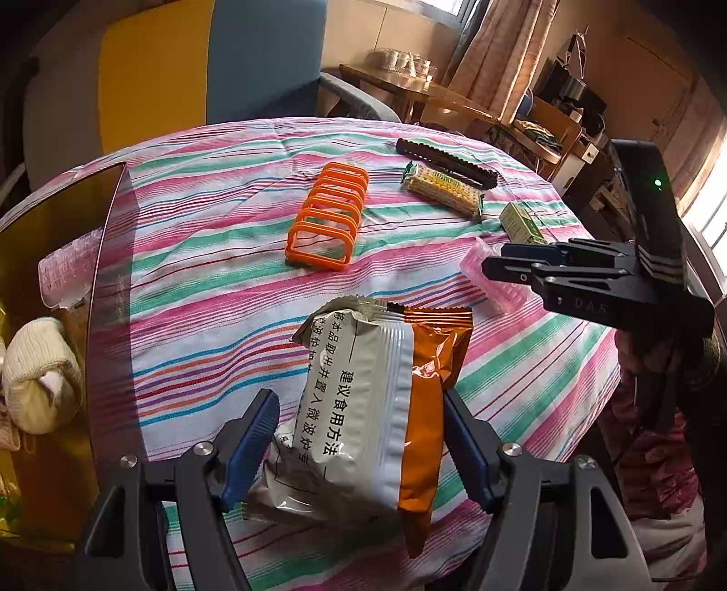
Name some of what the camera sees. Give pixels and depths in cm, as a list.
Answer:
- counter (218, 291): 16.7 cm

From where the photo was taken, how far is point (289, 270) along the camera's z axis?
0.625ft

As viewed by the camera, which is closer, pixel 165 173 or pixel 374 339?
pixel 374 339

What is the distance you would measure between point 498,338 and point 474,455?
0.14 m

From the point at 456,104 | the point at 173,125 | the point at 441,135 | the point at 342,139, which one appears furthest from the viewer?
the point at 456,104

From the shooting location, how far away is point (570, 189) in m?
1.57

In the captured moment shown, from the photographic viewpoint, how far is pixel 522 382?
178 mm

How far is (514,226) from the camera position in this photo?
11.01 inches

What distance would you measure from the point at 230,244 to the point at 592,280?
243 mm

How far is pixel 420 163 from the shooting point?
0.34 meters

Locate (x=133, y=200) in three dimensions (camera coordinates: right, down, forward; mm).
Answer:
(-196, -102, 169)

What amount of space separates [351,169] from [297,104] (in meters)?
0.75

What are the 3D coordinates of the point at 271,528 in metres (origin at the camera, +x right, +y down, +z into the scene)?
(-0.041, 0.100, 0.100)

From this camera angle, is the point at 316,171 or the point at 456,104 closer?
the point at 316,171

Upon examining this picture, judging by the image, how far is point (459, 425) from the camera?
0.09 meters

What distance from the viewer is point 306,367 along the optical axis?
15.2 centimetres

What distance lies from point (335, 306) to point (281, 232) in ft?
0.40

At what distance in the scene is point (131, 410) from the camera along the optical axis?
0.11m
